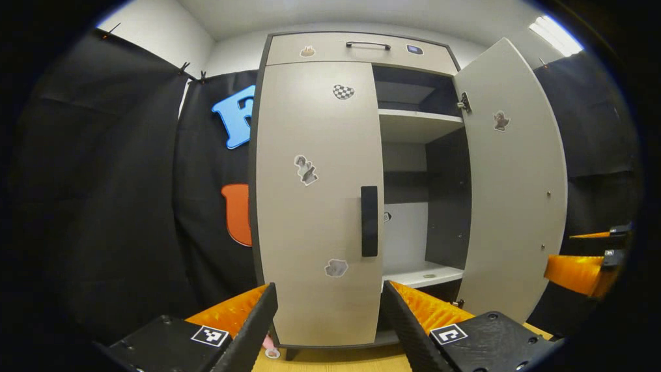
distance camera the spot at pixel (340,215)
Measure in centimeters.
38.7 centimeters, roughly.
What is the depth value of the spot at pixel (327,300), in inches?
About 15.2 inches from the camera.
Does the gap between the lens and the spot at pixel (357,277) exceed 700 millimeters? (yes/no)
No
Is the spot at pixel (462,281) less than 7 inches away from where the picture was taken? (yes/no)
No
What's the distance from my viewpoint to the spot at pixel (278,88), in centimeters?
Approximately 39.3 centimeters.
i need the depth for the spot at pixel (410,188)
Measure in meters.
Its depth is about 0.688 meters.
